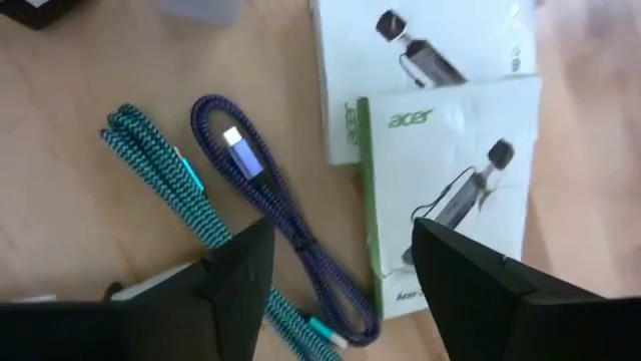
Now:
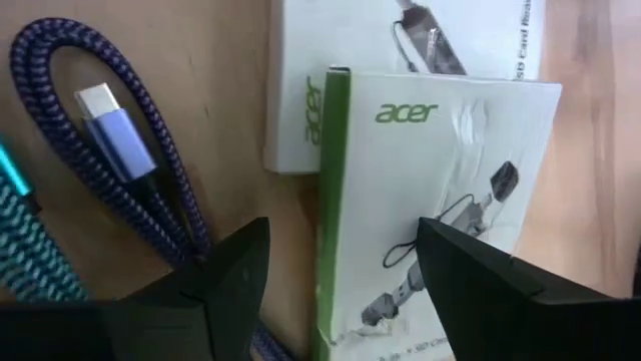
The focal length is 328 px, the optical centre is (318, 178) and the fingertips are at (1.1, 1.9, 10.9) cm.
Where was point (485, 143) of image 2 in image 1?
[477, 129]
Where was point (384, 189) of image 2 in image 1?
[402, 168]
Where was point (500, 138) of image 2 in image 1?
[490, 123]
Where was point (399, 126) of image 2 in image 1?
[406, 128]
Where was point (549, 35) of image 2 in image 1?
[557, 25]
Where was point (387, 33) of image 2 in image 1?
[396, 63]
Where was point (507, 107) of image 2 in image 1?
[490, 102]
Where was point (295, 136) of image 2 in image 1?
[341, 141]
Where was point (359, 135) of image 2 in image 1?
[379, 137]
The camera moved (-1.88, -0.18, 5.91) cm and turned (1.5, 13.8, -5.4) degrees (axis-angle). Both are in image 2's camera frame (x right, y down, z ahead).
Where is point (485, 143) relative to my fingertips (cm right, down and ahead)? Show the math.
Same point in image 1: (477, 129)
Lens distortion: small
Without the rotation = (477, 129) rotated by (-1.5, -13.8, 5.4) degrees = (391, 152)
Parallax in x = 391 - 485 = -94 px
Pixels from centre = 391 - 318 = 73 px
Depth = (focal length · move right - pixels from centre · move ahead) / parallax = (328 · (-1.88) - 73 · 5.91) / (-94) = (-616.64 - 431.43) / (-94) = -1048.07 / (-94) = 11.1 cm
Right of the camera = (x - centre x) · depth / focal length = (485 - 318) · 11.1 / 328 = 5.7 cm
Down from the camera = (y - centre y) · depth / focal length = (143 - 178) · 11.1 / 328 = -1.2 cm
From the fingertips = (right, down, depth) - fingertips = (5.7, -1.2, 11.1) - (1.1, 1.9, 10.9) = (4.6, -3.1, 0.2) cm
Would the fingertips close on that exact spot? no
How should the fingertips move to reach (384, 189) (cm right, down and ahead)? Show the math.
Same point in image 1: (402, 168)
Lens distortion: small
Without the rotation = (402, 168) rotated by (-1.5, -13.8, 5.4) degrees = (321, 181)
Parallax in x = 321 - 384 = -63 px
Pixels from centre = 321 - 318 = 3 px
Depth = (focal length · move right - pixels from centre · move ahead) / parallax = (328 · (-1.88) - 3 · 5.91) / (-63) = (-616.64 - 17.73) / (-63) = -634.37 / (-63) = 10.1 cm
Right of the camera = (x - centre x) · depth / focal length = (384 - 318) · 10.1 / 328 = 2.0 cm
Down from the camera = (y - centre y) · depth / focal length = (189 - 178) · 10.1 / 328 = 0.3 cm
From the fingertips = (right, down, depth) - fingertips = (2.0, 0.3, 10.1) - (1.1, 1.9, 10.9) = (0.9, -1.6, -0.8) cm
Would the fingertips close on that exact spot? maybe
